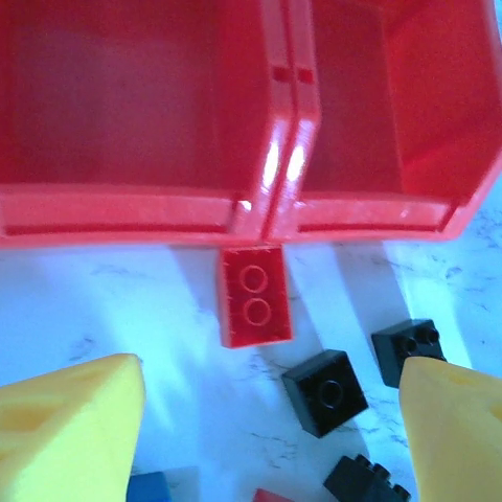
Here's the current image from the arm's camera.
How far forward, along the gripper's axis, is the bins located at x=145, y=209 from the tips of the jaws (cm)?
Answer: Roughly 9 cm.
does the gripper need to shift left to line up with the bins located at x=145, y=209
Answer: Yes.
